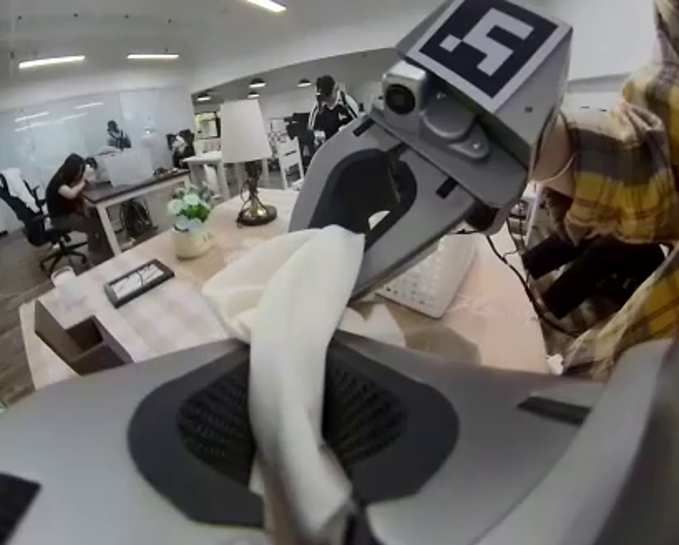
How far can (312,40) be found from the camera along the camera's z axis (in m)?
3.373

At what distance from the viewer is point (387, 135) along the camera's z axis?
12.9 cm

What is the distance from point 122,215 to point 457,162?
327.8 cm

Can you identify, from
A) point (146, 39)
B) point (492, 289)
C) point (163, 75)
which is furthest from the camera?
point (163, 75)

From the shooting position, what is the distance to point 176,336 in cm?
37.2

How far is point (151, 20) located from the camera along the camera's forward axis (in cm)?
233.2

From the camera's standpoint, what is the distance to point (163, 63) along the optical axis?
3.509 metres

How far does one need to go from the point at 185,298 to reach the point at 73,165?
2361 mm

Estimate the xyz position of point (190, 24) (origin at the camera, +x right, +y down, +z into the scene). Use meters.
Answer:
(-3.017, -5.268, 3.002)

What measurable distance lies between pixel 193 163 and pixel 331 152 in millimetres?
2777

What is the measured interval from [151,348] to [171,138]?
19.738 feet

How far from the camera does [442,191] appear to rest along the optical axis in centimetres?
11.8

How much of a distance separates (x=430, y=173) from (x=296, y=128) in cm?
354.9

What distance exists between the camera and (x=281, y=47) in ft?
11.531

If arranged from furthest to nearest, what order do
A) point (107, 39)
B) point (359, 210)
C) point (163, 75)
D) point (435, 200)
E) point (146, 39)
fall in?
point (163, 75), point (146, 39), point (107, 39), point (359, 210), point (435, 200)

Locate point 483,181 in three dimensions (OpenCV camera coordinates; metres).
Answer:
(0.069, -0.038, 0.107)

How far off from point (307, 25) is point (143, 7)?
3145mm

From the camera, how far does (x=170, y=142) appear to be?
4259 mm

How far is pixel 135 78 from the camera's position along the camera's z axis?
3.156 metres

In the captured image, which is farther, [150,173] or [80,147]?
[80,147]

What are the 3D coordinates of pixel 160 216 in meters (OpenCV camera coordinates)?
(-2.270, -0.624, 2.605)

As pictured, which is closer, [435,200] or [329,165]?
[435,200]
